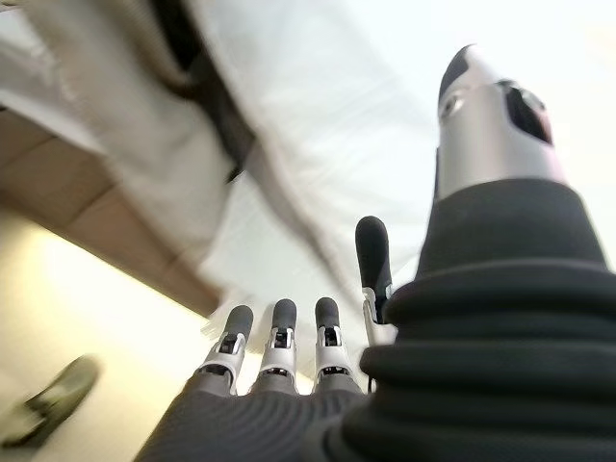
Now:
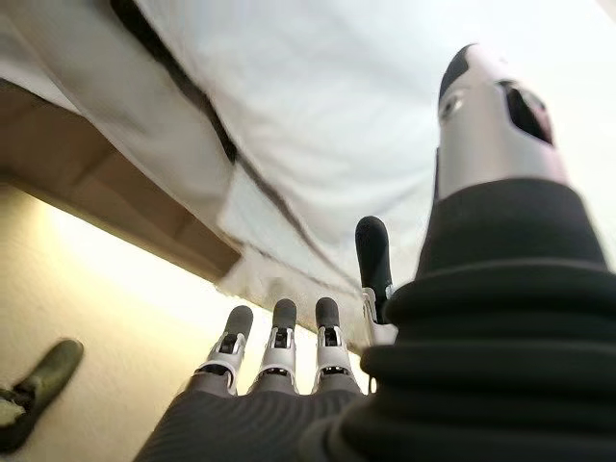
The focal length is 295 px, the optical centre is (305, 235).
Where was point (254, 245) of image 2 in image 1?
[242, 283]
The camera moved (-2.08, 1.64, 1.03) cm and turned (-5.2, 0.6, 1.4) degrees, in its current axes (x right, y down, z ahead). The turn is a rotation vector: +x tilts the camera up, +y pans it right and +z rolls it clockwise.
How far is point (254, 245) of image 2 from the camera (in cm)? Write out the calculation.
In image 1: (242, 283)
Lens distortion: small
Without the rotation = (242, 283) rotated by (5.2, -0.6, -1.4) degrees = (240, 257)
Parallax in x = 240 - 254 = -14 px
Pixels from centre = 240 - 305 = -65 px
Depth = (focal length · move right - pixels from centre · move ahead) / parallax = (295 · (-2.08) - (-65) · 1.03) / (-14) = (-613.6 - (-66.95)) / (-14) = -546.65 / (-14) = 39.0 cm
